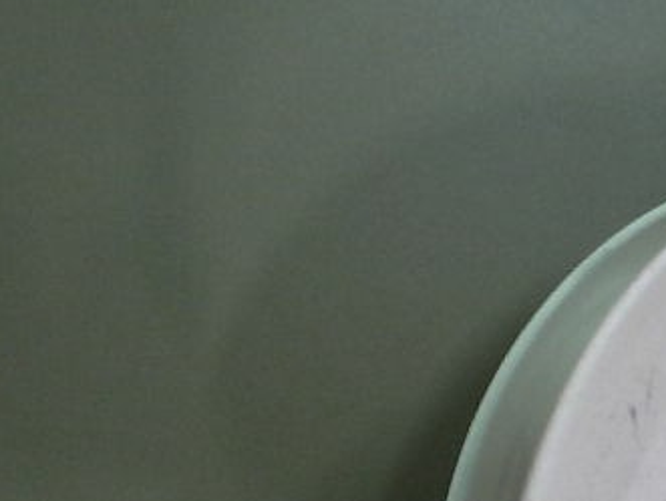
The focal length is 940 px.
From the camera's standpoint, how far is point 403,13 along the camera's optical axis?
0.258m

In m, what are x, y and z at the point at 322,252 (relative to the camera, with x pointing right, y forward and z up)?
(-0.002, 0.245, 0.000)

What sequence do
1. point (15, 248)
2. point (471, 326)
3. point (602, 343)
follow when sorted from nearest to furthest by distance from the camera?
point (602, 343) → point (15, 248) → point (471, 326)

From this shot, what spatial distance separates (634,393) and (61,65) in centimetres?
15.6

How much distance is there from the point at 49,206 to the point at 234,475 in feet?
0.256

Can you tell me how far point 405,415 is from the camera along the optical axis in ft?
0.789

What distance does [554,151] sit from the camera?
10.28 inches

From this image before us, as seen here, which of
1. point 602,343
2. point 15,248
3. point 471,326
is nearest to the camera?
point 602,343

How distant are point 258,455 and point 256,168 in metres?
0.072

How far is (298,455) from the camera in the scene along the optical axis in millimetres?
234

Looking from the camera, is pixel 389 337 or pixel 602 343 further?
pixel 389 337

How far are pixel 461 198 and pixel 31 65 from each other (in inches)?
4.47

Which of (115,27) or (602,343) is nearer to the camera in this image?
(602,343)

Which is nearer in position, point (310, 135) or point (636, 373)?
point (636, 373)

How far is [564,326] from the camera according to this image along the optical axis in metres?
0.200

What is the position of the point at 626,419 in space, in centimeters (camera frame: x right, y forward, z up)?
(6.3, 19.6, -3.6)

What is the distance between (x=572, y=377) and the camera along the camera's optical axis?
0.185 meters

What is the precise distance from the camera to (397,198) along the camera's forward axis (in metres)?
0.251

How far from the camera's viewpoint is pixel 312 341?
240mm

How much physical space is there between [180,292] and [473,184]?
0.273ft

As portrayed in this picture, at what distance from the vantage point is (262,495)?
0.760 ft

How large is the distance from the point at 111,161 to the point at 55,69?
2.6 centimetres

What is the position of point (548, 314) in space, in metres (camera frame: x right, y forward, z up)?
(0.049, 0.210, -0.015)
